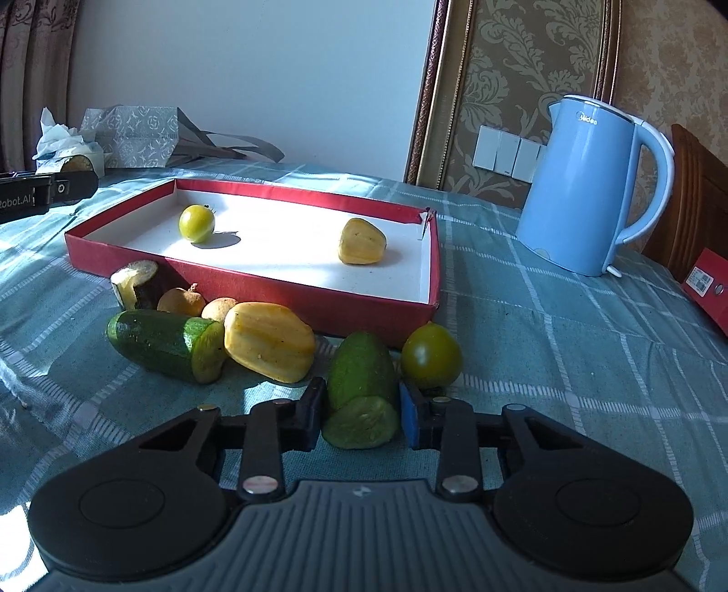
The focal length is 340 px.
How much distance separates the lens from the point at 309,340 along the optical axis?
0.179 m

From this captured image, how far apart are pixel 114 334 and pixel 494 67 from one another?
28.85 inches

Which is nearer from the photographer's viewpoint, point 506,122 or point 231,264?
point 231,264

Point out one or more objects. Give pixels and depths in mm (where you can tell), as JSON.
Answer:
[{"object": "red box", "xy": [710, 287]}, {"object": "blue kettle", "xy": [587, 191], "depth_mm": 345}, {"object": "yellow fruit", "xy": [362, 242], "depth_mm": 288}, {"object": "red tray", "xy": [255, 292], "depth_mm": 197}, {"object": "teal checked cloth", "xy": [569, 346], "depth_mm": 241}, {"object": "cut dark-skinned chunk", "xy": [135, 283], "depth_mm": 179}]

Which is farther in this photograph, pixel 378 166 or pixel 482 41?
pixel 378 166

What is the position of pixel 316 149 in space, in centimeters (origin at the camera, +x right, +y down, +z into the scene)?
(-10.3, -35.9, 73.2)

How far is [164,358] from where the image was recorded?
149 millimetres

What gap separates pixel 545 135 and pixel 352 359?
690 millimetres

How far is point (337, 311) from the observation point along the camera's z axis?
19.7cm

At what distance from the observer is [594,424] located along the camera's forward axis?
17.2 cm

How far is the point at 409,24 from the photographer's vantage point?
21.34 inches

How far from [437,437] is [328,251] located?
0.238 m

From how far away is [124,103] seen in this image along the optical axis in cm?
73.3

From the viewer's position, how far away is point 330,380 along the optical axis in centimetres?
13.5

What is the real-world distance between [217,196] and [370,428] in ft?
1.135

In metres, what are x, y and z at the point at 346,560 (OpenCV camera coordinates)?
(-0.002, 0.037, 0.039)

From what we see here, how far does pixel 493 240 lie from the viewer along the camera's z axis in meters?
0.418
